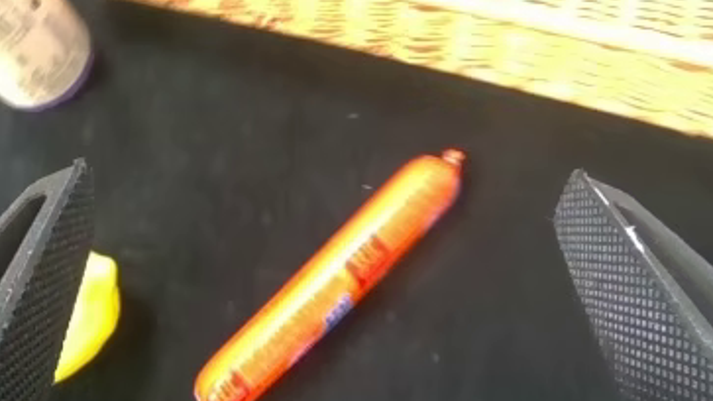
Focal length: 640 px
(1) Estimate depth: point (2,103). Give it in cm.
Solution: About 35.1 cm
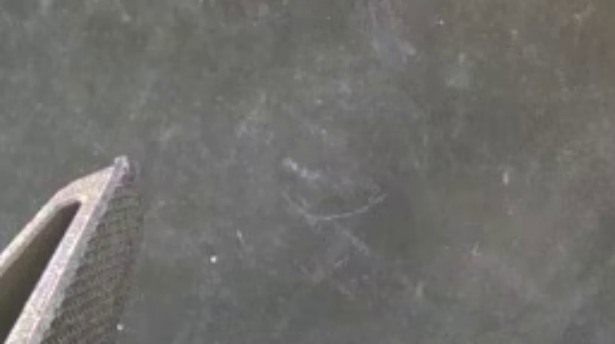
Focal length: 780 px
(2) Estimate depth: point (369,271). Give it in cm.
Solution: About 27.3 cm
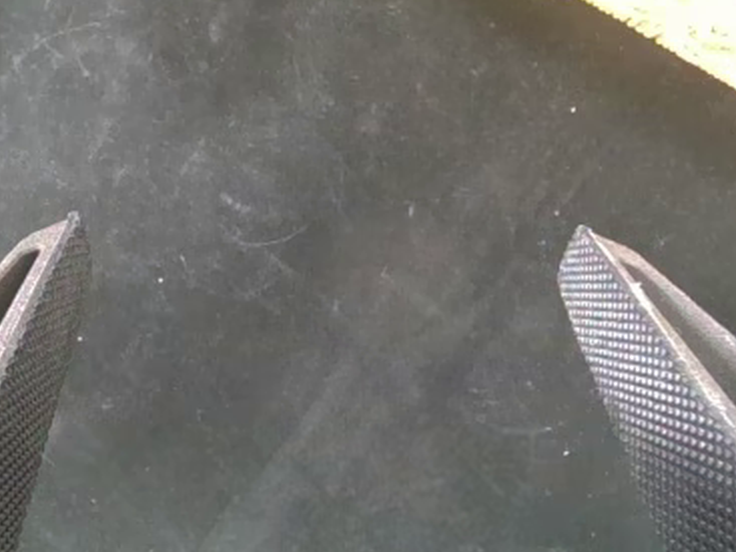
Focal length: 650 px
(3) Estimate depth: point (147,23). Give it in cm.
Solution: About 27.7 cm
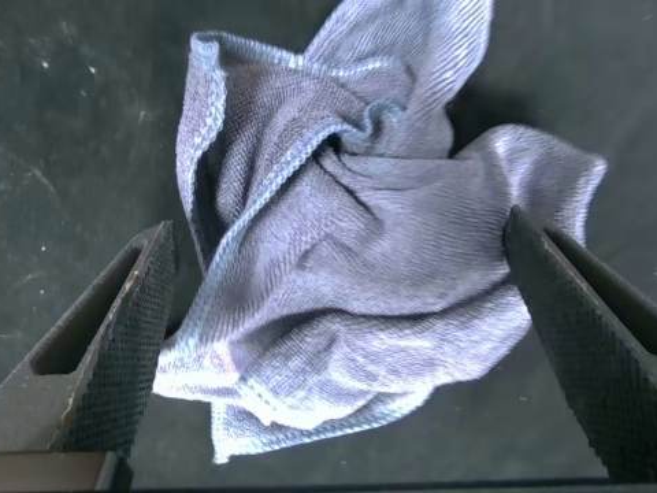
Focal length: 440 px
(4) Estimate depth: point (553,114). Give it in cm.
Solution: About 17.2 cm
